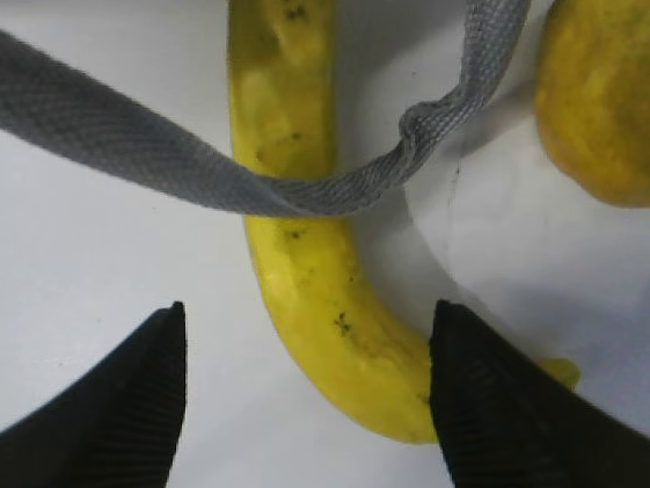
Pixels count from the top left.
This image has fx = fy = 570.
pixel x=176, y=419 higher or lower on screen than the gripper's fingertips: lower
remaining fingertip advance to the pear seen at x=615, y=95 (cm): 4.4
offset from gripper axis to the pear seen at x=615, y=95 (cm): 8.0 right, then 4.2 up
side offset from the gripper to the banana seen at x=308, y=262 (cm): 0.2 right
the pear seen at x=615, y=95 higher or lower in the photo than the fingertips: higher
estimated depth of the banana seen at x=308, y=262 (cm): 16.9
